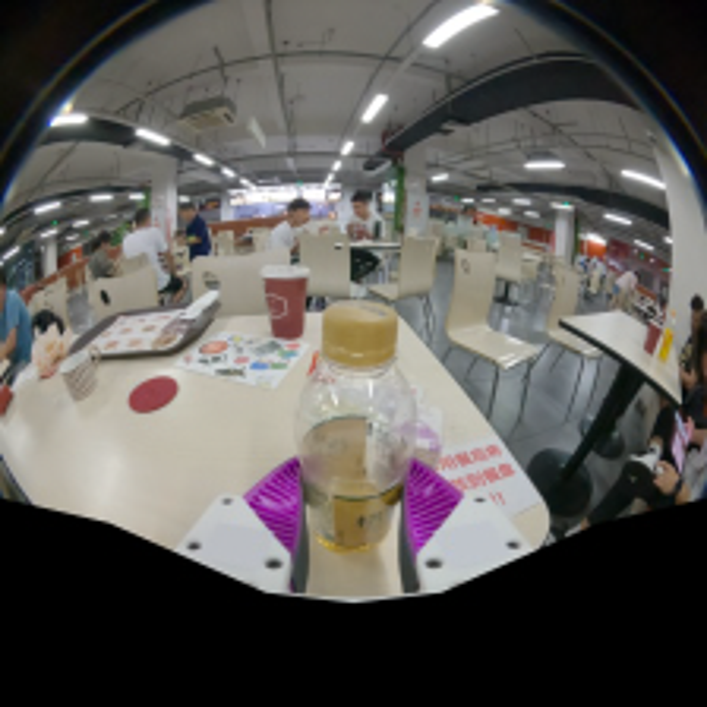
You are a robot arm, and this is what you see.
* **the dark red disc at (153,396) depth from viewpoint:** 32cm
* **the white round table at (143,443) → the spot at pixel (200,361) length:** 20cm
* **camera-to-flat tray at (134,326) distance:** 53cm
